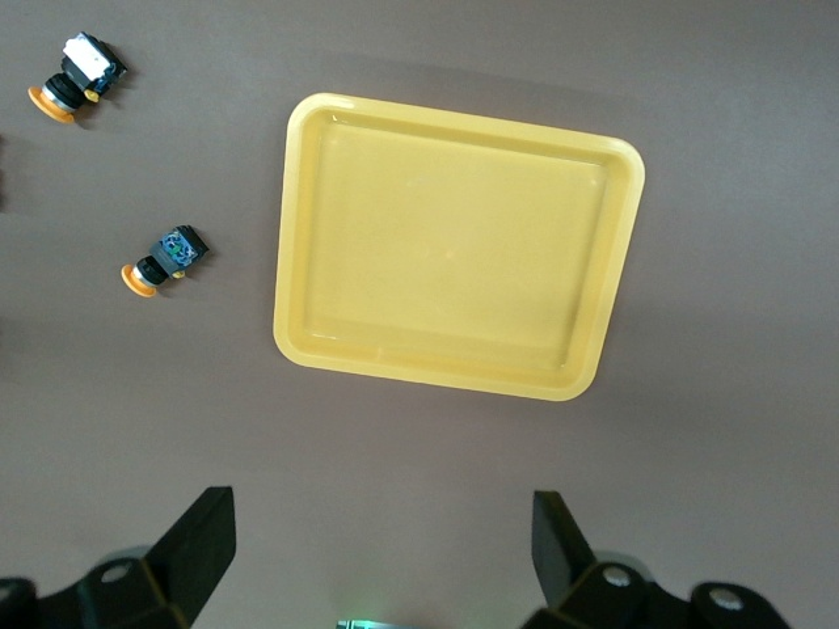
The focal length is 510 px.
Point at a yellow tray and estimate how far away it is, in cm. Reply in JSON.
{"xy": [452, 243], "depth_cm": 51.3}
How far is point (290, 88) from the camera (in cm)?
47.5
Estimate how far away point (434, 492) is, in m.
0.59
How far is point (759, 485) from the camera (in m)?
0.58
